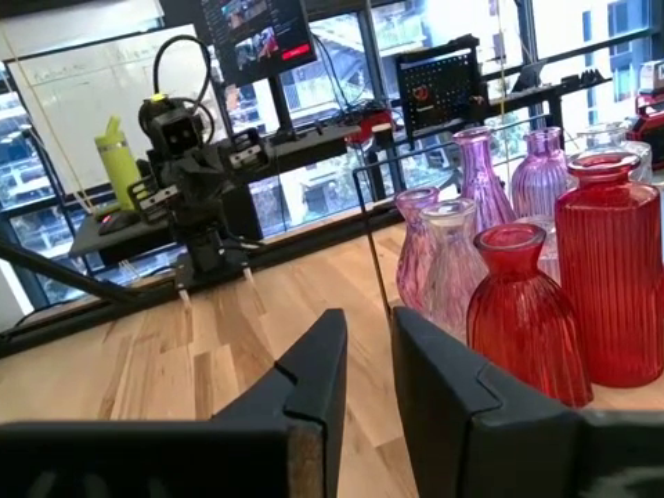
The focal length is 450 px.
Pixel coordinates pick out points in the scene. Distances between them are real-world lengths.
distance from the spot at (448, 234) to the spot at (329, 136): 3.1 feet
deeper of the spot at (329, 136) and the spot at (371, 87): The spot at (371, 87)
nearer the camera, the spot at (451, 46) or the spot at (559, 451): The spot at (559, 451)
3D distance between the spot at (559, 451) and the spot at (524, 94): 10.0 feet
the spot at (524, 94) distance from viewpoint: 8.9 feet
